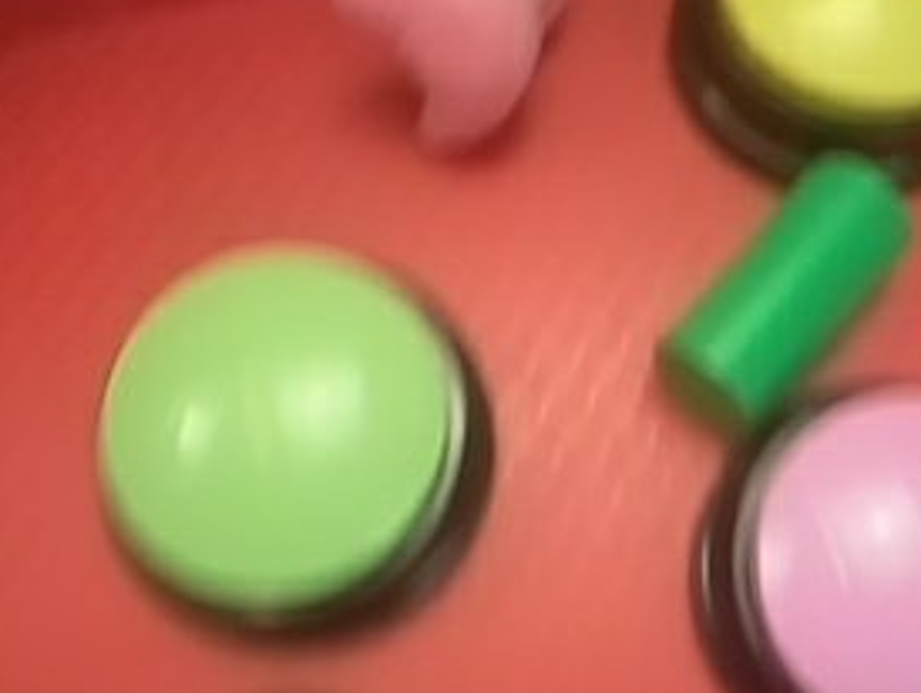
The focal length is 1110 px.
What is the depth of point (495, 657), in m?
0.245
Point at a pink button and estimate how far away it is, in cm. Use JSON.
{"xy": [919, 580], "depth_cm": 22.8}
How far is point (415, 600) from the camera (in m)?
0.243
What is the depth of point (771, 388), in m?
0.246
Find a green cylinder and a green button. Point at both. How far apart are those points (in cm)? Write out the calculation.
Green cylinder: at (835, 237), depth: about 24.8 cm
Green button: at (284, 395), depth: about 22.9 cm
Gap across the image: about 12.3 cm
Depth gap = 24.8 - 22.9 = 1.9 cm
Distance = sqrt(gap across the image^2 + depth gap^2) = sqrt(12.3^2 + 1.9^2) = 12.4 cm
